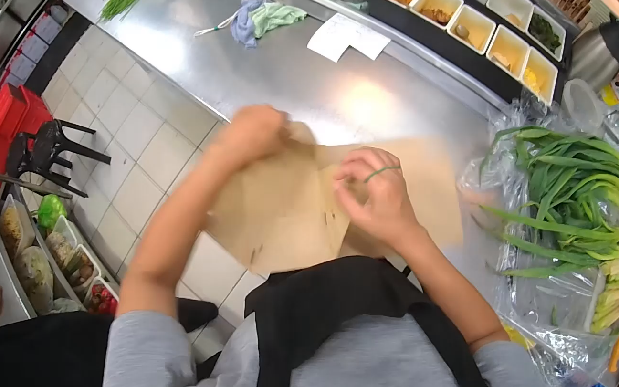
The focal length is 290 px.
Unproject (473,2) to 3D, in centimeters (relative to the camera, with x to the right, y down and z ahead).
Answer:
(37.3, -42.8, 48.1)

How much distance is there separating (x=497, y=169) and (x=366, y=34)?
39.6cm

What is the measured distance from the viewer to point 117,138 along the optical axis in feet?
5.332

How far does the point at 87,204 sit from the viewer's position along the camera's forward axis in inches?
60.84

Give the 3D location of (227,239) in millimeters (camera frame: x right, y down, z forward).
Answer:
(-128, 73, 444)

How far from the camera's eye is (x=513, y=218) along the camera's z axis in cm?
46.4

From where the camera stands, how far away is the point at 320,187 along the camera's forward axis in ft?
1.393

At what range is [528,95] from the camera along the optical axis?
1.382ft

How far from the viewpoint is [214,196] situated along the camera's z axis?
346 mm

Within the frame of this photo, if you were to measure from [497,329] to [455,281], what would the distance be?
10.6 cm

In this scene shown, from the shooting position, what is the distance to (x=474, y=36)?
52.3 cm

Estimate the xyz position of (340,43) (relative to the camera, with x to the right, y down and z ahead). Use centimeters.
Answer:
(6.7, -32.0, 56.7)

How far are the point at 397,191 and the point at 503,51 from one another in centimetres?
50.9

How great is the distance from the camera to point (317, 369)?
23.1 cm

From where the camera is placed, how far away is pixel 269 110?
1.234 ft
